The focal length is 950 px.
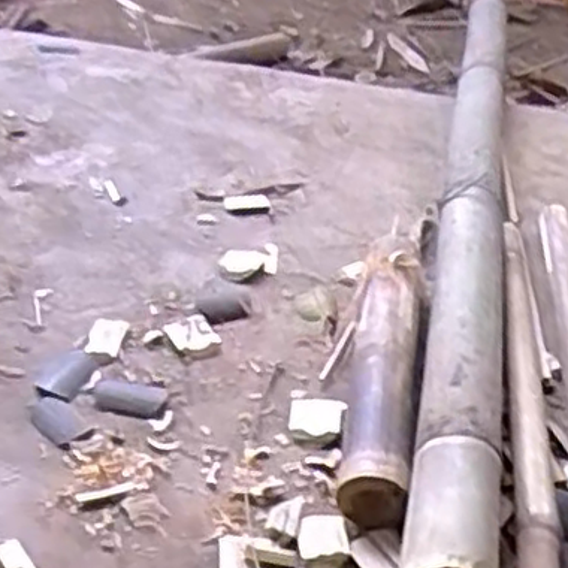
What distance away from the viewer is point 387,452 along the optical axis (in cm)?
79.1

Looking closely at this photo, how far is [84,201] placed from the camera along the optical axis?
3.961 feet

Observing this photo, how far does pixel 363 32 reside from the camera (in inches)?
86.78

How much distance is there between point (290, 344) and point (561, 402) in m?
0.27

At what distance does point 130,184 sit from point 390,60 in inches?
42.12

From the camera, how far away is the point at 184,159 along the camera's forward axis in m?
1.32

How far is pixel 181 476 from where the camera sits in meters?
0.83

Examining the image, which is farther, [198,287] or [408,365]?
[198,287]

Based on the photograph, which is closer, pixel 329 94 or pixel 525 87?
pixel 329 94

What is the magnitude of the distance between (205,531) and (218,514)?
2.1cm

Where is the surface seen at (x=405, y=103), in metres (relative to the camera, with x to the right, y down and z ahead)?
(0.193, -0.288, 1.549)

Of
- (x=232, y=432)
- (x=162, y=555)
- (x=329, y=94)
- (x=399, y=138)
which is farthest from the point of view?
(x=329, y=94)

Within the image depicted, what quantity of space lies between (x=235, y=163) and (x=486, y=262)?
0.43 meters

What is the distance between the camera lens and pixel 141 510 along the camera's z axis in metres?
0.79

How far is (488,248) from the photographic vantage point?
104.8 centimetres

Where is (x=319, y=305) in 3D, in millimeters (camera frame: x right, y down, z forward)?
(38, 24, 1054)

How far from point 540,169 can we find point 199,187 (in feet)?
1.56

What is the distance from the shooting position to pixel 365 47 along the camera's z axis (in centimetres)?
217.9

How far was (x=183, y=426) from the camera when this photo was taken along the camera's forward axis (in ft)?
2.90

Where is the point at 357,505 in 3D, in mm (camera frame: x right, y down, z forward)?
(61, 185, 793)

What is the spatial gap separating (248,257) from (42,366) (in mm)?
296

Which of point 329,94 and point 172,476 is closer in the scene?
point 172,476

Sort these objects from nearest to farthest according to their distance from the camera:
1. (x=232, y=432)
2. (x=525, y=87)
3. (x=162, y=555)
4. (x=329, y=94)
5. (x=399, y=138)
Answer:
(x=162, y=555) → (x=232, y=432) → (x=399, y=138) → (x=329, y=94) → (x=525, y=87)
